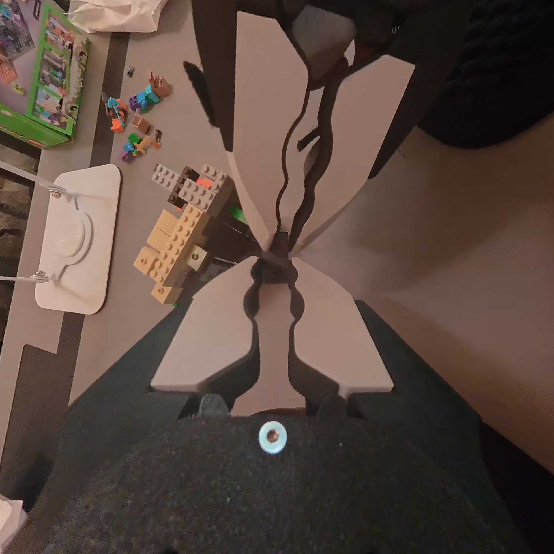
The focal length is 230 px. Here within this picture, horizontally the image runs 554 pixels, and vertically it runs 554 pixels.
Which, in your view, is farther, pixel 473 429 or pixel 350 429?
pixel 473 429

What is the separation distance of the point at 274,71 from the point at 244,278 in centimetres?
7.8

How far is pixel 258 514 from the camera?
0.04 meters

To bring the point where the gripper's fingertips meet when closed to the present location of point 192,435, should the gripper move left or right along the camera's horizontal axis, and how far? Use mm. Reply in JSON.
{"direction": "left", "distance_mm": 16}

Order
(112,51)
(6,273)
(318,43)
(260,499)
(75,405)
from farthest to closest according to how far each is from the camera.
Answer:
(6,273) → (112,51) → (75,405) → (318,43) → (260,499)

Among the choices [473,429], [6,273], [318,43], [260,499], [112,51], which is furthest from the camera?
[6,273]

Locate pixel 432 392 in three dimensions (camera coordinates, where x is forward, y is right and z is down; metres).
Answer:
(0.062, 0.042, 0.031)

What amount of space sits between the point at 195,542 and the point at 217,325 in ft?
0.17

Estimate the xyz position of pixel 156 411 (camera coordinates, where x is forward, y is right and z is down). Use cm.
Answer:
(5.6, -2.9, 3.3)

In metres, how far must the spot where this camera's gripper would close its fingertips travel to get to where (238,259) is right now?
0.12

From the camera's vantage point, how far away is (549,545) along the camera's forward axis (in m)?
0.14

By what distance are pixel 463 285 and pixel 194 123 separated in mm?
357

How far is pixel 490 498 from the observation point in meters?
0.04

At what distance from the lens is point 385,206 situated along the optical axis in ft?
0.72

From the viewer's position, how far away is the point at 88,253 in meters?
0.35

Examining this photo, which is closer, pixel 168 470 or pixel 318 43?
pixel 168 470

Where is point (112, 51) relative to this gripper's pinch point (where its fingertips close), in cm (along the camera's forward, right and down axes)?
(24.1, -27.0, -36.4)

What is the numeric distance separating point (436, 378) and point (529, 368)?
0.594 ft

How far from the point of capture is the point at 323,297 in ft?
0.31

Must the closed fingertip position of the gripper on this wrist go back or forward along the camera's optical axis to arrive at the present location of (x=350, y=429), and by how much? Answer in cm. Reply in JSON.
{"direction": "back", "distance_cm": 9.3}

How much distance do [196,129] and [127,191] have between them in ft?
0.44

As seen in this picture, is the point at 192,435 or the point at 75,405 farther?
the point at 75,405

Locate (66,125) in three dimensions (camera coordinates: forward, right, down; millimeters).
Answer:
(379, -342, -247)

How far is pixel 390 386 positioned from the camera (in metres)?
0.06

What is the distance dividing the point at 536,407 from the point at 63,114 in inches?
26.58

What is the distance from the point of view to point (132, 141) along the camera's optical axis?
32.8 cm

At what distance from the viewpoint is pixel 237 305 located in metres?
0.09
